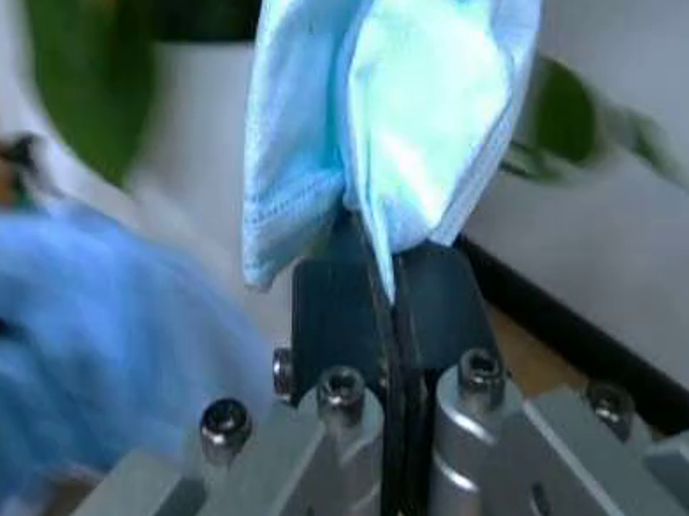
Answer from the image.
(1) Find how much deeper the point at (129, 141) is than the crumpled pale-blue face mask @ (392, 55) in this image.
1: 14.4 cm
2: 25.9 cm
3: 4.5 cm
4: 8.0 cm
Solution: 2: 25.9 cm
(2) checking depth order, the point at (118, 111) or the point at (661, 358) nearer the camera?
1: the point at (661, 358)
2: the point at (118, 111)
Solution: 2: the point at (118, 111)
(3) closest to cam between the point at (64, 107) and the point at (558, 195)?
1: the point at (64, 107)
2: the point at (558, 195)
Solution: 1: the point at (64, 107)
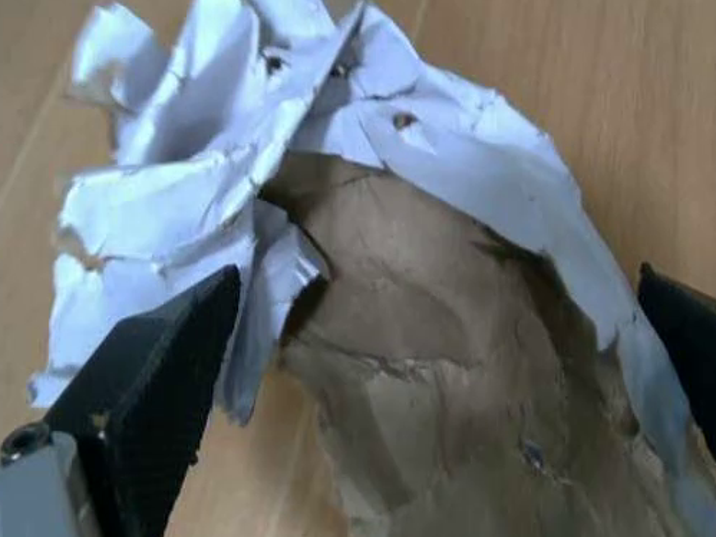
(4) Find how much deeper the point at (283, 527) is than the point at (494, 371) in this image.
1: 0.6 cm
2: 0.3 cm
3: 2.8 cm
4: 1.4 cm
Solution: 3: 2.8 cm
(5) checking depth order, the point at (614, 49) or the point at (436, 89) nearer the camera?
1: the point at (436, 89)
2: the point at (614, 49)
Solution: 1: the point at (436, 89)
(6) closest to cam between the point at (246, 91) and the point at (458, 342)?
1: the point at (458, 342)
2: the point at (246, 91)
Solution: 1: the point at (458, 342)
